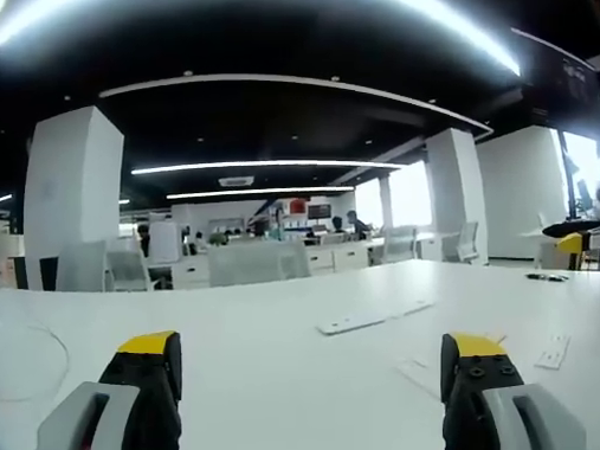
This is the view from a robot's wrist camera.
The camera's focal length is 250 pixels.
how far away is the spot at (x=291, y=168) from the camera in this shot
A rough figure will do. Answer in a sentence.
I'd estimate 5.6 meters.

Is the spot at (x=226, y=207) less than 4 meters from the camera?
no

Find the distance between the spot at (x=162, y=187) and the camera. A rough figure will do. Tell me briefly.
Close to 5.6 meters.

Going by depth from the camera, is the spot at (x=148, y=295) the nearer one relative to the spot at (x=411, y=368)?
no

The spot at (x=167, y=148) nearer to the lens than the spot at (x=223, y=418)?
no

